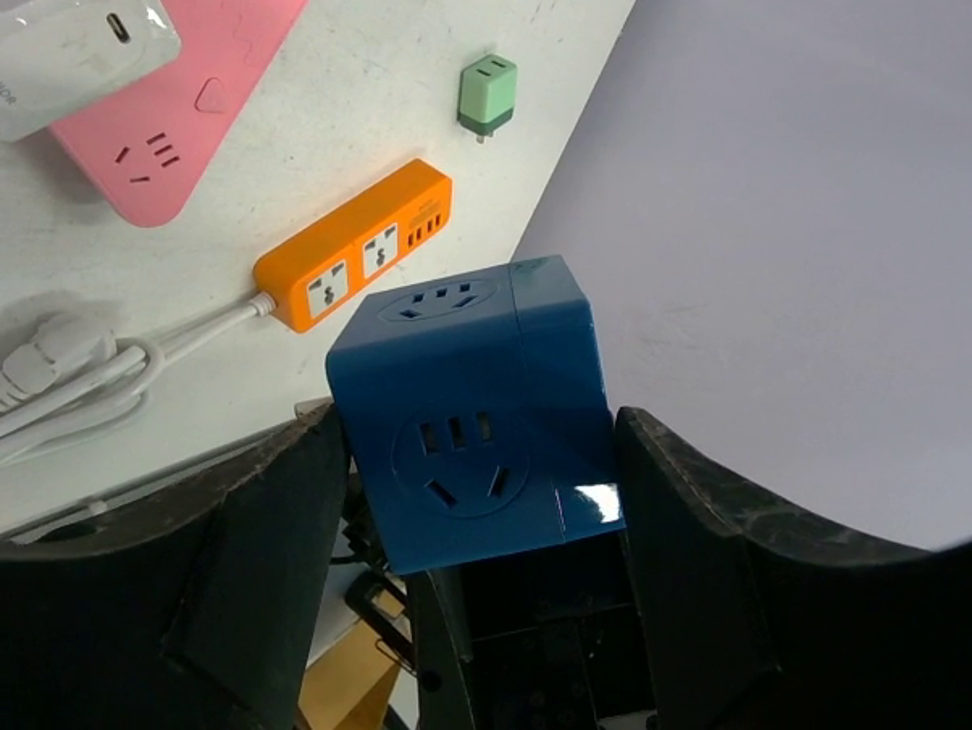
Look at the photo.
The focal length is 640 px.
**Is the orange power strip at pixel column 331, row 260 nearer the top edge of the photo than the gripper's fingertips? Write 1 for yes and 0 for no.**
1

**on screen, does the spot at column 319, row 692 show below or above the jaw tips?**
below

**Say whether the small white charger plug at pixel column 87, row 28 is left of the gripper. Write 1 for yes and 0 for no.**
1

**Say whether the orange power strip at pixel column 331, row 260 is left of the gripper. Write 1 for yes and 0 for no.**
1

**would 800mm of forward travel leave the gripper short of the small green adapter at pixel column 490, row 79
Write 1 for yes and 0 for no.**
0

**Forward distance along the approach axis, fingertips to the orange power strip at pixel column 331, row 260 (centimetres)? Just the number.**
21.6

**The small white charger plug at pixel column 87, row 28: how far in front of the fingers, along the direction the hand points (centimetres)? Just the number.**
8.0

